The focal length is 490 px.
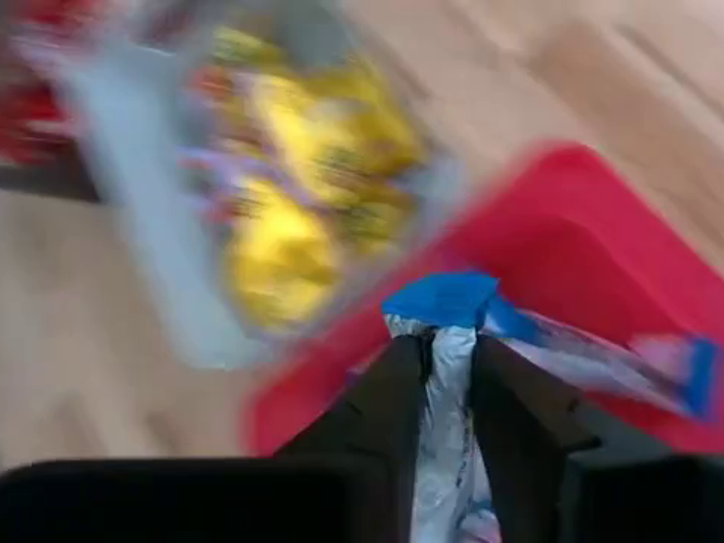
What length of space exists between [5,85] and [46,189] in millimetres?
77

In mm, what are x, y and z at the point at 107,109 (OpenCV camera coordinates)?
(-136, -87, 274)

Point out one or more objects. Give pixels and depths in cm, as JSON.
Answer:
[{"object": "slim blue-and-white bar", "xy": [442, 376], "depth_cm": 10.0}]

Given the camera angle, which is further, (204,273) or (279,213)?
(204,273)

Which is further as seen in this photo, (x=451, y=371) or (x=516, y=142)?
(x=516, y=142)

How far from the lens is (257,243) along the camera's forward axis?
0.233m

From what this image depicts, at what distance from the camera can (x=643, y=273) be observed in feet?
0.699

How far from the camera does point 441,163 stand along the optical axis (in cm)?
26.0

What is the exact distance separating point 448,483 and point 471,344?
0.033 meters

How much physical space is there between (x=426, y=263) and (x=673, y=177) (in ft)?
0.418

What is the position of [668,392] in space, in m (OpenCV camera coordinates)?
(0.121, 0.048, 0.182)

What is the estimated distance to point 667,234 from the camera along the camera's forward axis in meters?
0.156

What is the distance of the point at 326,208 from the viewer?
0.251 m

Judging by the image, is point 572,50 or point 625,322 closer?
point 625,322

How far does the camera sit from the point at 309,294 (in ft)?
0.785

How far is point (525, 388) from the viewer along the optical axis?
2.97 inches

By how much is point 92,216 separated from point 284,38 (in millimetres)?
193

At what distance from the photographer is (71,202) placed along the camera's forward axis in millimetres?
379
